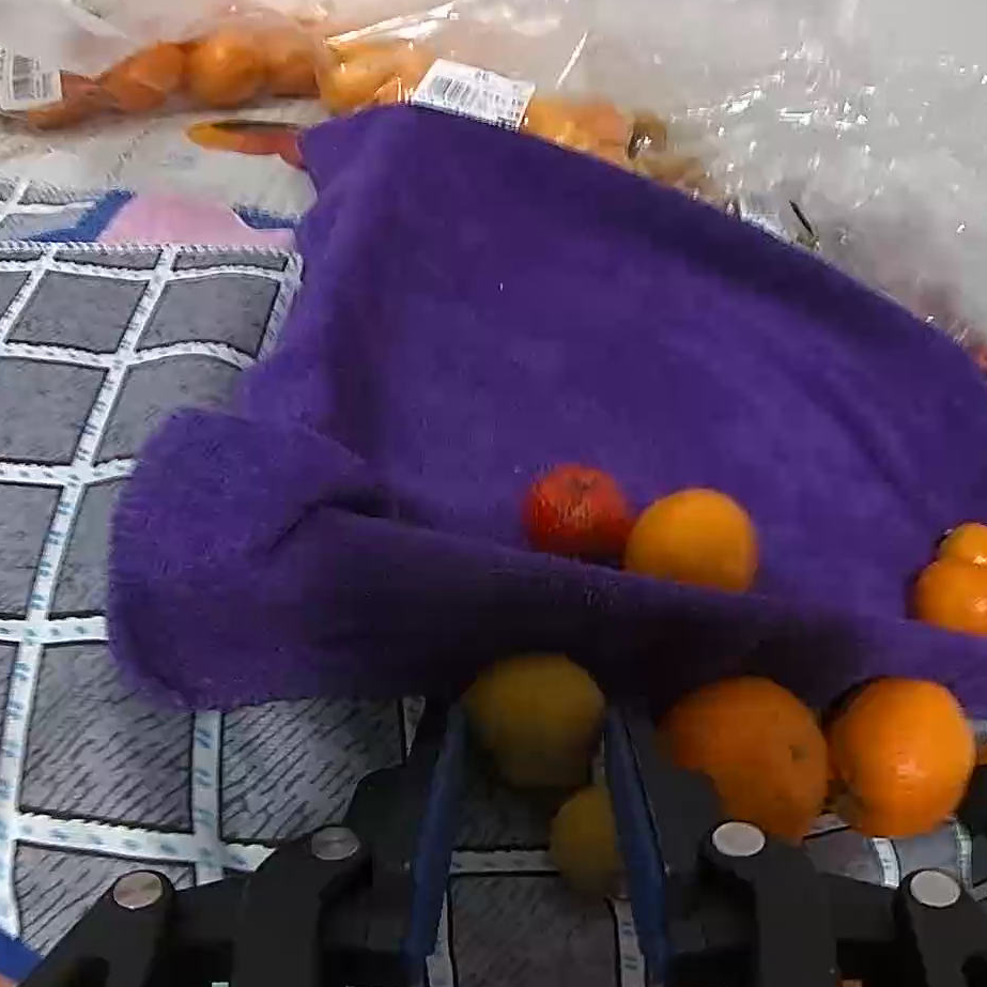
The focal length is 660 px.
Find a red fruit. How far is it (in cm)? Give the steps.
Location: (577, 510)
Edge pixels: (525, 501), (632, 522)
Size in pixels = √((632 - 525)² + (522 - 501)²) = 109 px
Physical size ≈ 2.4 cm
Depth = focal length · physical size / size in pixels = 660 · 2.4 / 109 = 14.5 cm
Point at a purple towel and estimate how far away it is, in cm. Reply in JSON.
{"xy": [506, 308], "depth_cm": 20.5}
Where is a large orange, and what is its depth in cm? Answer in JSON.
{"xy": [744, 733], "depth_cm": 12.2}
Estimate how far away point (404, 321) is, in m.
0.17
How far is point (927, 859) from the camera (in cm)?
15.5
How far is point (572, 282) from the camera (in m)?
0.23
